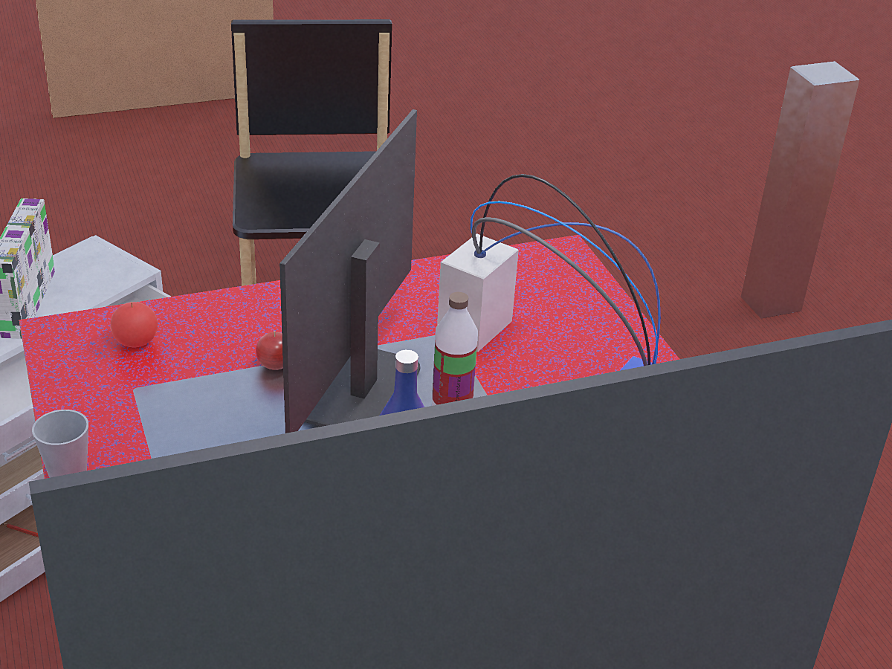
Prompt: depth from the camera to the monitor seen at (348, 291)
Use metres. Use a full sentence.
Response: Looking through the camera, the monitor seen at (348, 291) is about 2.0 m away.

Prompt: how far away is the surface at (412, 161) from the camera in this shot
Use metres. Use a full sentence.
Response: Along the camera's viewing axis, the surface at (412, 161) is 2.2 m out.

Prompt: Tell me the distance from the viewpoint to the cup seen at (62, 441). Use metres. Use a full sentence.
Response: The cup seen at (62, 441) lies at roughly 2.0 m from the camera.

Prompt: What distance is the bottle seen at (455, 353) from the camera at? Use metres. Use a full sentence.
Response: The estimated depth of the bottle seen at (455, 353) from the camera is 2.1 m.

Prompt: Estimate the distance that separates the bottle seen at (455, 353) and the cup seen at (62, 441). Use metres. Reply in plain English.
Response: Straight-line distance, the bottle seen at (455, 353) to the cup seen at (62, 441): 0.6 m.

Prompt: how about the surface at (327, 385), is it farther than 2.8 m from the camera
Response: no

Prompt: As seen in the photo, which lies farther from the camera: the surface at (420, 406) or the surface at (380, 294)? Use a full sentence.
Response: Seen from the camera, of the surface at (420, 406) and the surface at (380, 294) the further one is the surface at (380, 294).

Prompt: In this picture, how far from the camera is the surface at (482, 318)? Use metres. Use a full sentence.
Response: From where the picture was taken, the surface at (482, 318) is about 2.2 m away.

